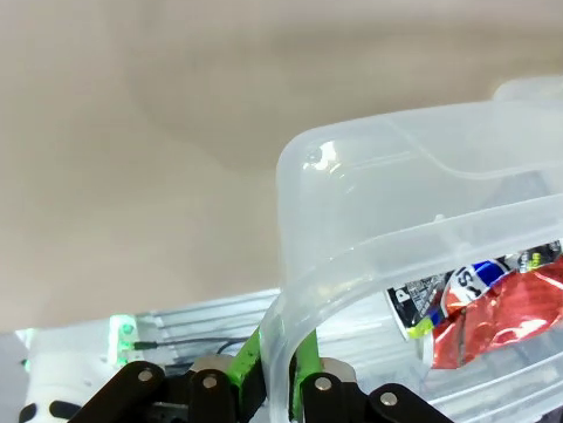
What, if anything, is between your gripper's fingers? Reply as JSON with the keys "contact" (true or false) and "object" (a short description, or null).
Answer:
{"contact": true, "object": "rim of a clear plastic container"}
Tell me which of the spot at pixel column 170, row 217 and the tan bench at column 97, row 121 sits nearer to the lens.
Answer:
the tan bench at column 97, row 121
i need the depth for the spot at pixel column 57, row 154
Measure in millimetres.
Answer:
281 mm
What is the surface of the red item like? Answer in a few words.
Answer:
Shiny and crinkled
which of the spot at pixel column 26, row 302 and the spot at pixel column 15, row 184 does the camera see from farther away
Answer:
the spot at pixel column 26, row 302
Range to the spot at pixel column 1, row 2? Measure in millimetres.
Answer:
207 mm
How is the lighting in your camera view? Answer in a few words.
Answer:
Bright, with some overexposed areas
